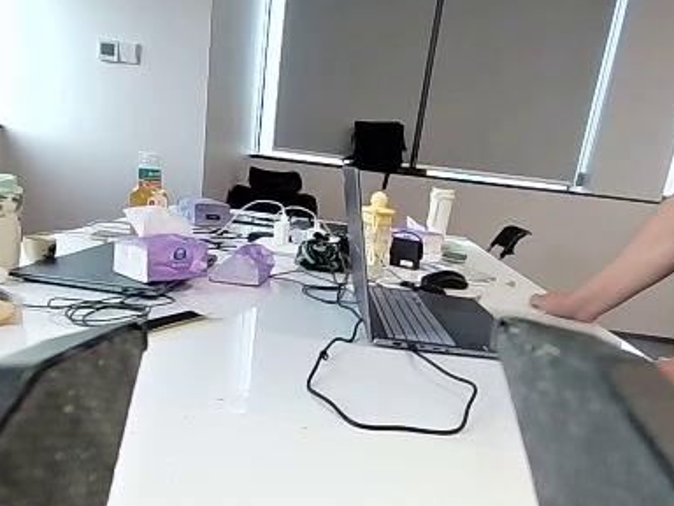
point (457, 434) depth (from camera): 489 mm
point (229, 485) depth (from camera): 369 mm
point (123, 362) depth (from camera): 93 mm
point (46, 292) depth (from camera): 756 mm
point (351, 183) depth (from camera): 847 mm
